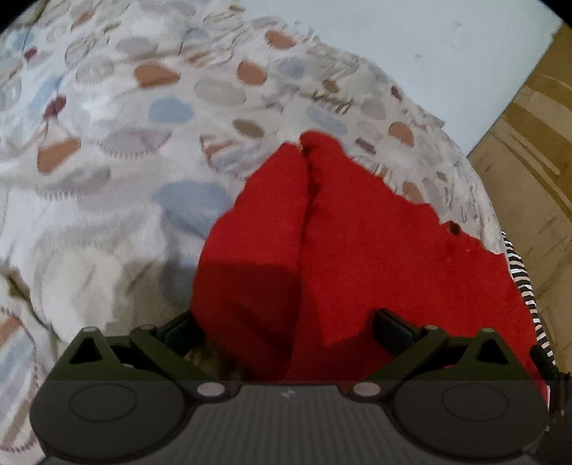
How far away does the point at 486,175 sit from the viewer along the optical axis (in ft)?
3.637

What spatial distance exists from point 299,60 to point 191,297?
1.454ft

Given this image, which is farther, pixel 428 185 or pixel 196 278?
pixel 428 185

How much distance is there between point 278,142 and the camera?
0.287 metres

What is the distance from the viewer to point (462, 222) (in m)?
0.431

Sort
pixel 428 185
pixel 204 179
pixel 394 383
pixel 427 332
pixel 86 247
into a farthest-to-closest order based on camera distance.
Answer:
pixel 428 185, pixel 204 179, pixel 86 247, pixel 427 332, pixel 394 383

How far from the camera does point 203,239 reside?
161 mm

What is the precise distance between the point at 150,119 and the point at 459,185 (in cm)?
61.1

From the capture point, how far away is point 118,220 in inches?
5.26

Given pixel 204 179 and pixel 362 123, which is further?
pixel 362 123

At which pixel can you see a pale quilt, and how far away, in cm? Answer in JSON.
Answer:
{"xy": [107, 107], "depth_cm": 20.3}

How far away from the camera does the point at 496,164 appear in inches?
41.08

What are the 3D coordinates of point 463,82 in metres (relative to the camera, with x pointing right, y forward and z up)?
(0.958, 1.001, 0.909)

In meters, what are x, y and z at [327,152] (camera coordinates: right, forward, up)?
(0.034, 0.224, 0.086)

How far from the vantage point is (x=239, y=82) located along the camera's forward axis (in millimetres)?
318

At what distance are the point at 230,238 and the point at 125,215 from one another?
0.221 feet

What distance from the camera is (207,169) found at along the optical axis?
0.199 meters

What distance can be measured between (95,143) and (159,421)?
0.221 meters
